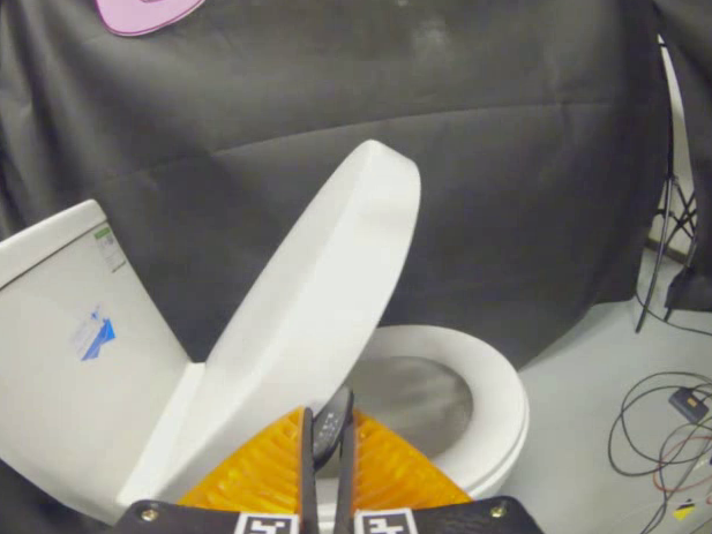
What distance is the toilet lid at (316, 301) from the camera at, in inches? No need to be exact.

It's 5 in away.

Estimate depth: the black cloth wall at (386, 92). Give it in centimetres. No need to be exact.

Approximately 61 cm.

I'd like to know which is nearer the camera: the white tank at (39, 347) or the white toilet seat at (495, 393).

I'd say the white tank.

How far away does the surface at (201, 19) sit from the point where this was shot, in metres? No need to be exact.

Estimated at 0.54 m.

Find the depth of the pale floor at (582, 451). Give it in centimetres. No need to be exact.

Approximately 52 cm.

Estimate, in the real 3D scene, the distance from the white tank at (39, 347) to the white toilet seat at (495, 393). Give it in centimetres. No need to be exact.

approx 48 cm

